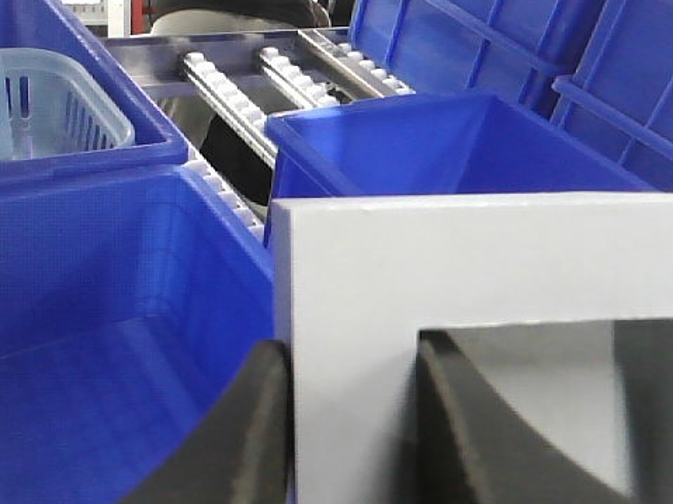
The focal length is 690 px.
I'm trying to figure out how much farther back the surface at (x=527, y=97) is than the surface at (x=519, y=365). Any idea? Answer: About 883 mm.
distance from camera to the surface at (x=290, y=93)? Answer: About 1159 mm.
For the log: distance between the surface at (x=519, y=365) and the surface at (x=527, y=97)? Answer: About 951 mm.
The surface at (x=576, y=252) is how far from the camera? Answer: About 118 mm.
Between the surface at (x=332, y=183) and the surface at (x=576, y=252), what's the distance? Answer: About 488 mm.
Tell me: the surface at (x=225, y=417) or the surface at (x=332, y=183), which is nearer the camera? Answer: The surface at (x=225, y=417).
distance from camera to the surface at (x=491, y=392)? Answer: About 97 mm.
